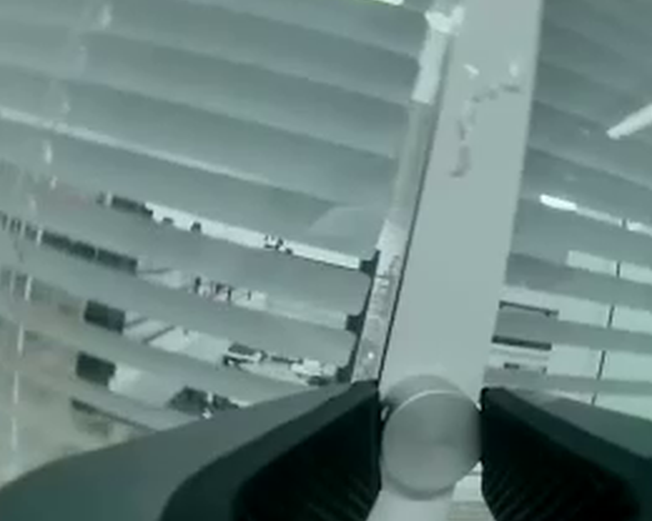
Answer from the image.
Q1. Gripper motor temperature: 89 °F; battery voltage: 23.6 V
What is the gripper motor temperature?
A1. The gripper motor temperature is 89 °F.

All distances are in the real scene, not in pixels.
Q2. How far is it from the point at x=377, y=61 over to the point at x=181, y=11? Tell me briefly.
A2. Around 9.0 centimetres, point to point.

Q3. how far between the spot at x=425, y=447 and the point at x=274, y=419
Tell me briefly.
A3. Around 4.7 centimetres, point to point.

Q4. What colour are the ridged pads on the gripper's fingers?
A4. Black or very dark

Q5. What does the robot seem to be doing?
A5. Probably adjusting the window blinds

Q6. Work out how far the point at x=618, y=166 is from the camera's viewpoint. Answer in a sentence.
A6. It's about 14.7 centimetres away.

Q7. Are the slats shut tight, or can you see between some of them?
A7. They are partly open, with gaps you can see through lower down.

